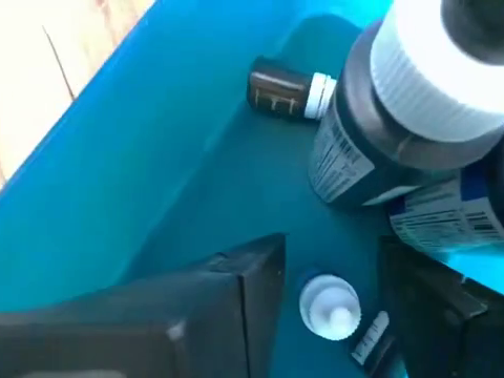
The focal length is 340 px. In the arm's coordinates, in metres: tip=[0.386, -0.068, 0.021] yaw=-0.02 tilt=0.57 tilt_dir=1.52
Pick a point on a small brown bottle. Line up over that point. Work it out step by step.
Small brown bottle: pixel (287, 92)
Spot straight below the gripper: (329, 250)
Error right in the image ~ -0.017 m
Error up in the image ~ 0.057 m
Image right, in the arm's axes = (cos(yaw), sin(yaw)) = (cos(-0.02), sin(-0.02)) = (1.000, -0.020)
Image up, in the arm's axes = (-sin(yaw), cos(yaw)) = (0.020, 1.000)
Move = error right * image right + error up * image up = -0.017 * (1.000, -0.020) + 0.057 * (0.020, 1.000) = (-0.016, 0.057) m
Target = tip + move = (0.386, -0.068) + (-0.016, 0.057) = (0.370, -0.011) m
Length of the move = sqrt((-0.016)**2 + 0.057**2) = 0.059 m
Lined up to begin with (within 0.02 m)? 0.059 >= 0.02, so no
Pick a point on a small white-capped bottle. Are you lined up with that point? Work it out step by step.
Small white-capped bottle: pixel (329, 307)
Spot straight below the gripper: (329, 250)
Error right in the image ~ -0.004 m
Error up in the image ~ -0.017 m
Image right, in the arm's axes = (cos(yaw), sin(yaw)) = (cos(-0.02), sin(-0.02)) = (1.000, -0.020)
Image up, in the arm's axes = (-sin(yaw), cos(yaw)) = (0.020, 1.000)
Move = error right * image right + error up * image up = -0.004 * (1.000, -0.020) + (-0.017) * (0.020, 1.000) = (-0.004, -0.017) m
Target = tip + move = (0.386, -0.068) + (-0.004, -0.017) = (0.382, -0.085) m
Length of the move = sqrt((-0.004)**2 + (-0.017)**2) = 0.017 m
Lined up (within 0.02 m)? 0.017 < 0.02, so yes
